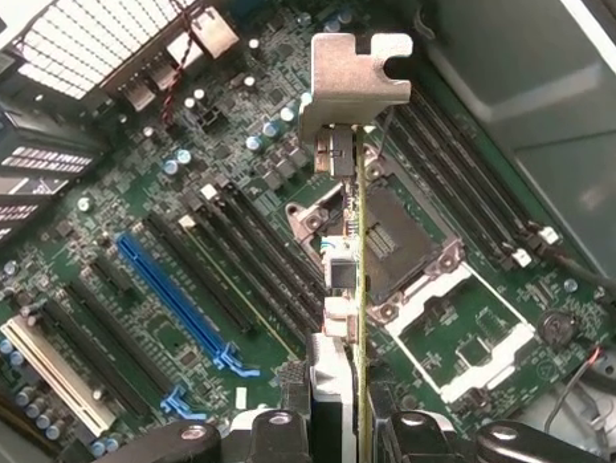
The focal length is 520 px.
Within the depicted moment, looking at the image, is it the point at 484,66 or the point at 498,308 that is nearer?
the point at 484,66

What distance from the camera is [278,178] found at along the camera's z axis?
309 millimetres

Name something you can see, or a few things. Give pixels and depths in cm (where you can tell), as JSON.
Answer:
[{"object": "gpu", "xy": [358, 283]}, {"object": "motherboard", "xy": [216, 206], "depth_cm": 30.4}, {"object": "CPU socket", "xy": [415, 258], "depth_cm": 31.6}]

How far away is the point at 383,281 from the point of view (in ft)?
1.03

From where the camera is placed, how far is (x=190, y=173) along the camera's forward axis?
309 millimetres

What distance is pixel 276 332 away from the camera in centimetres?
31.2

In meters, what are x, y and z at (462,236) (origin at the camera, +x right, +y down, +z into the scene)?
(0.094, 0.003, 0.317)

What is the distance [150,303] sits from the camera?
315mm

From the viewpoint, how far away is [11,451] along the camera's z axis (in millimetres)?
296

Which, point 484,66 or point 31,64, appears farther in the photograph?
point 484,66

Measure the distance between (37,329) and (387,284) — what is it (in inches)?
8.30

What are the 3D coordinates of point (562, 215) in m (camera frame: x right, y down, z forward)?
(0.152, -0.010, 0.310)

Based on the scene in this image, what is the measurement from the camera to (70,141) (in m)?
0.25

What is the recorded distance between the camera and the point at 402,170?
31.3cm

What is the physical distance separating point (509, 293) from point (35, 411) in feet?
0.97

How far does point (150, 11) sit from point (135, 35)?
0.64 inches

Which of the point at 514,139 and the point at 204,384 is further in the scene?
the point at 204,384

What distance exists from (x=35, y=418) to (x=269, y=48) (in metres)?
0.26
